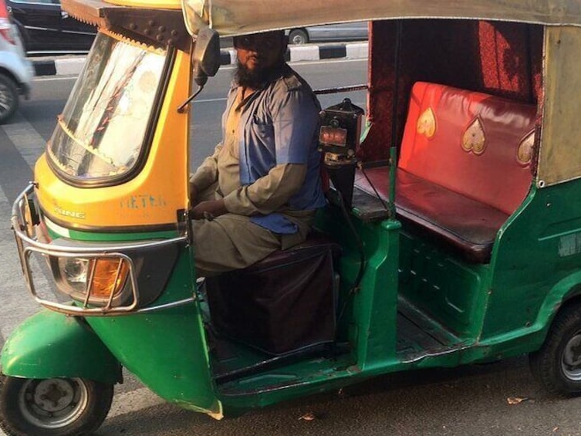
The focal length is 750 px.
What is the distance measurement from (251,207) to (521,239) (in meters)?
1.15

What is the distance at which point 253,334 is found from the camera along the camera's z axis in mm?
3118

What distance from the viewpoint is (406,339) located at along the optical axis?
3.34 meters

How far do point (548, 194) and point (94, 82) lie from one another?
189 cm

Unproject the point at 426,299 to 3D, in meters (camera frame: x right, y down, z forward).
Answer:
(0.65, 0.39, 3.57)

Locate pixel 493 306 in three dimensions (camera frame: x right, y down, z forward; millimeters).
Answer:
(867, 379, 3189)

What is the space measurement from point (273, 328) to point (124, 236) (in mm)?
783

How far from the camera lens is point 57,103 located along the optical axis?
1026cm

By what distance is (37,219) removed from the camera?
302 centimetres

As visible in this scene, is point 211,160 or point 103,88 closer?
point 103,88

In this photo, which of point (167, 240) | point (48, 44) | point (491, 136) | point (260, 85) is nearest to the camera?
point (167, 240)

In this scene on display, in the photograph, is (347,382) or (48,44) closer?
(347,382)

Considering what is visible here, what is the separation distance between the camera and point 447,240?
333 centimetres

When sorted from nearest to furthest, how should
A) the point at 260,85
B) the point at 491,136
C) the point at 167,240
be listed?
the point at 167,240 → the point at 260,85 → the point at 491,136

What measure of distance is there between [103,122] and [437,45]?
2325mm

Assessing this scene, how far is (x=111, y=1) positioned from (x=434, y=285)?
1903 mm

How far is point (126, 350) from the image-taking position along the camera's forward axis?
2.74 metres

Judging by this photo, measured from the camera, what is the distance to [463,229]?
11.2 feet

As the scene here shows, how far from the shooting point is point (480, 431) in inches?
130

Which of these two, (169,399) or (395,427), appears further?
(395,427)

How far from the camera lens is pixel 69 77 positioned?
12.0 meters

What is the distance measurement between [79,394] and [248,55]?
1.55 m

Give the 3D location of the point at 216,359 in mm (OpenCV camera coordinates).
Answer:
(-305, 585, 3085)
